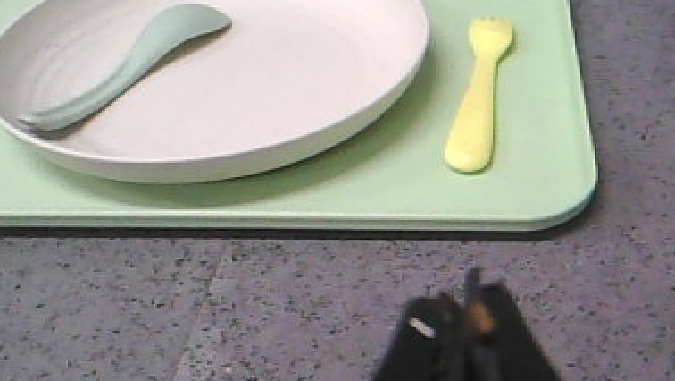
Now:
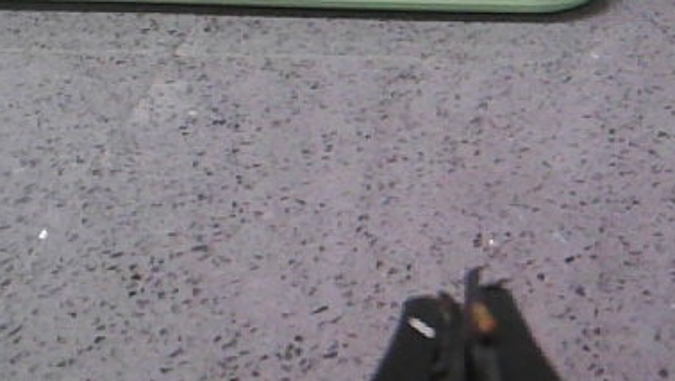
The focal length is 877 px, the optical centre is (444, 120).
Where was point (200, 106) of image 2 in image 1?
[234, 360]
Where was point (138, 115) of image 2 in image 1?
[181, 373]
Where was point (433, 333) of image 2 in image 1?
on the gripper
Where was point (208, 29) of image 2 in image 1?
[235, 258]
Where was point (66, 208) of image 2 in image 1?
out of view
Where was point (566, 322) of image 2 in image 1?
out of view
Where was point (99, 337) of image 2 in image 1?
out of view
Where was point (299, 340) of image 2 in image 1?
out of view
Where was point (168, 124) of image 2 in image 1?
out of view
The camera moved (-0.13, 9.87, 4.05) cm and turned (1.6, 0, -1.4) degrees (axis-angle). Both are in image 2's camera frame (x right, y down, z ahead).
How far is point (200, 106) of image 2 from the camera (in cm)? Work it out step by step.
Match in image 1: (234, 360)
Lens distortion: small
Corrected for the turn = (234, 360) rotated by (-1.6, 0, 1.4) degrees = (226, 381)
Shift in y = 381 - 106 = 275 px
Pixels from centre = 381 - 120 = 261 px
Depth = (focal length * move down - pixels from centre * move ahead) / shift = (877 * 9.87 - 261 * 4.05) / 275 = (8655.99 - 1057.05) / 275 = 7598.94 / 275 = 27.6 cm
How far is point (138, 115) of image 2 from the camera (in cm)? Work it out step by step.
Match in image 1: (181, 373)
Lens distortion: small
Corrected for the turn = (181, 373) rotated by (-1.6, 0, 1.4) degrees = (172, 393)
Shift in y = 393 - 115 = 278 px
Pixels from centre = 393 - 120 = 273 px
Depth = (focal length * move down - pixels from centre * move ahead) / shift = (877 * 9.87 - 273 * 4.05) / 278 = (8655.99 - 1105.65) / 278 = 7550.34 / 278 = 27.2 cm
